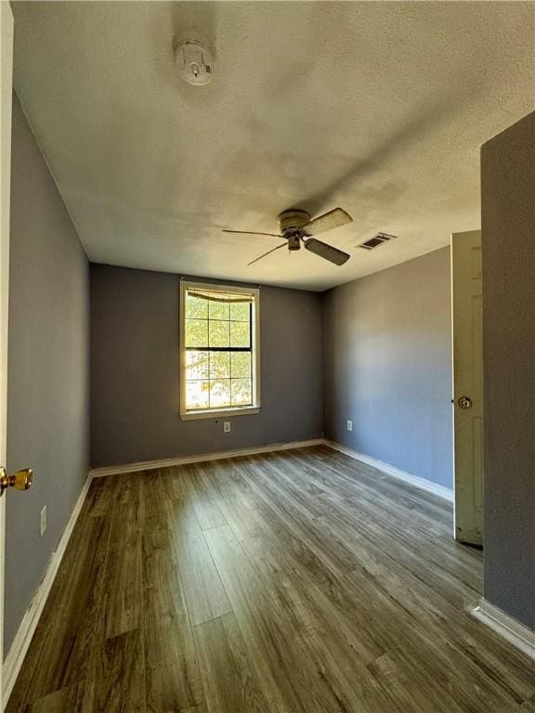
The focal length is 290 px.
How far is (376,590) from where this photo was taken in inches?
61.2

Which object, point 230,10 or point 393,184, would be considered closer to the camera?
point 230,10

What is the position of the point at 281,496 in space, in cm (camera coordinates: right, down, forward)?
(13, 129, 266)

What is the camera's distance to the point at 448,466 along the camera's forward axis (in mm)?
2678

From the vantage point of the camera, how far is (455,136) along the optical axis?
1.42m

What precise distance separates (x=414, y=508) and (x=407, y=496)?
238mm

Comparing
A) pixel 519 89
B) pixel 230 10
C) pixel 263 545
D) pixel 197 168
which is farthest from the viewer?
pixel 263 545

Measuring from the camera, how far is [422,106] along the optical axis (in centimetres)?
125

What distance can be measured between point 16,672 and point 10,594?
304 mm

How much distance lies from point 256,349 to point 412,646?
10.4 ft

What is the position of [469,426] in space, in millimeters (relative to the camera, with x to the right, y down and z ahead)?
(1414, 491, 2020)

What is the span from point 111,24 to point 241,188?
94cm

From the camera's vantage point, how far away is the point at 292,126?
4.38 ft

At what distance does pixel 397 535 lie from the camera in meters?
2.05

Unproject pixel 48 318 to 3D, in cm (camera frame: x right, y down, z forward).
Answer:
(-125, -22, 165)

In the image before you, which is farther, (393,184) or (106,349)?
(106,349)

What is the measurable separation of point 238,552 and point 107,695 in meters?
0.91

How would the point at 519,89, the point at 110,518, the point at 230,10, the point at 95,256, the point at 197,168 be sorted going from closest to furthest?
the point at 230,10 < the point at 519,89 < the point at 197,168 < the point at 110,518 < the point at 95,256

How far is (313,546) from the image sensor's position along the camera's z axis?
1.92 meters

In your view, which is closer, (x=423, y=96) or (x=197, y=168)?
(x=423, y=96)

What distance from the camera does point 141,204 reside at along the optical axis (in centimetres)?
201

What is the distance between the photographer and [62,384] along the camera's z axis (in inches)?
76.6

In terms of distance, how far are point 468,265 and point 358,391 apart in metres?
2.14
